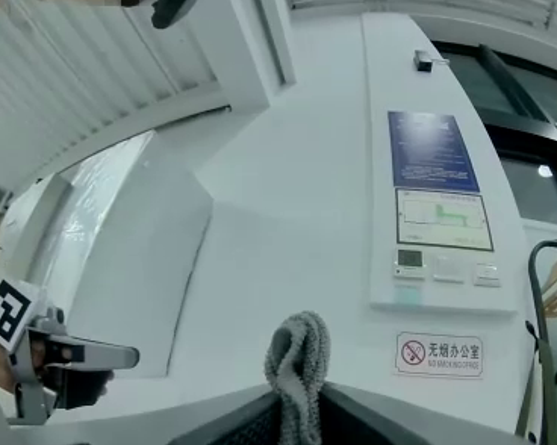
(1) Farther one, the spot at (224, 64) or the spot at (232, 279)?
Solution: The spot at (224, 64).
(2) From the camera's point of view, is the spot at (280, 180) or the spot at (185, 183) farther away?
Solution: The spot at (280, 180).
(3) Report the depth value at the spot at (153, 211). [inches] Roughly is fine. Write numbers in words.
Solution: Twenty-five inches.
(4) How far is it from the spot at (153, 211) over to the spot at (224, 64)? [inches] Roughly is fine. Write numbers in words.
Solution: Thirty-five inches.
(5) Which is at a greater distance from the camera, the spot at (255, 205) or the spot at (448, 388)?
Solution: The spot at (255, 205).
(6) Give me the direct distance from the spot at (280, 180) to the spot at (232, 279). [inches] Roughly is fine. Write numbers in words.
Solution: Seventeen inches.
